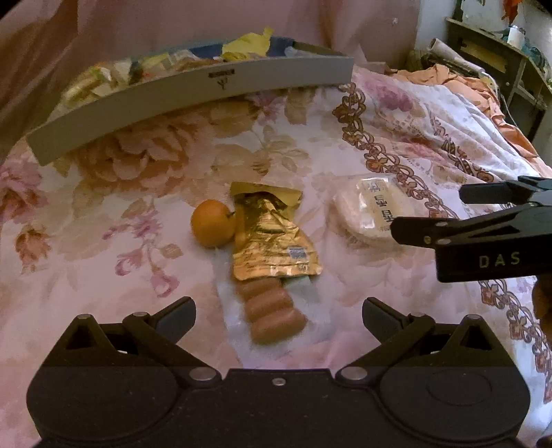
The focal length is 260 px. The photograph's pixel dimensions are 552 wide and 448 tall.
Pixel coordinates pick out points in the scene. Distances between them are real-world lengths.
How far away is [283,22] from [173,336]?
614 mm

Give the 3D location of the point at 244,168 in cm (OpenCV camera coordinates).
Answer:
(-3.4, -6.9, 24.7)

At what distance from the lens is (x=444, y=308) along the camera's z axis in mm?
168

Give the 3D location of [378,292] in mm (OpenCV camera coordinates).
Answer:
(74, 41, 179)

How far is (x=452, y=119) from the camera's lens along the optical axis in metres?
0.391

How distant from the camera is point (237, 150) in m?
0.252

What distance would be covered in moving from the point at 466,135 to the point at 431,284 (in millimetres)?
324

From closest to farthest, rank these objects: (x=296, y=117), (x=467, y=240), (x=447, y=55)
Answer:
(x=467, y=240), (x=296, y=117), (x=447, y=55)

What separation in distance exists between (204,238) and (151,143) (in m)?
0.122

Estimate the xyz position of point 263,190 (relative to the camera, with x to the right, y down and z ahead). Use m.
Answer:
(-0.013, -0.041, 0.216)

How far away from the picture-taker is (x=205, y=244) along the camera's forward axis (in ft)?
0.613

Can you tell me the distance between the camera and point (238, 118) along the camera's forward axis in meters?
0.243

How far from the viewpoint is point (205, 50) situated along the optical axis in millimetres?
341

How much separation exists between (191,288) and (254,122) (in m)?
0.181

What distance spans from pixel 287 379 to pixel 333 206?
7.38 inches

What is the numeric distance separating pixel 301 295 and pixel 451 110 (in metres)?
0.564

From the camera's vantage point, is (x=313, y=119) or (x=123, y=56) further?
(x=123, y=56)

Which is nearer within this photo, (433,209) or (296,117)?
(433,209)

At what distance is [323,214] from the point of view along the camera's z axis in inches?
8.72

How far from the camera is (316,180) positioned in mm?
249

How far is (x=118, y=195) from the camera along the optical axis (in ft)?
0.691

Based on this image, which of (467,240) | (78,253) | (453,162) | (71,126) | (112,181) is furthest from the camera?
(453,162)

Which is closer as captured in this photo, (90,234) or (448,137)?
(90,234)
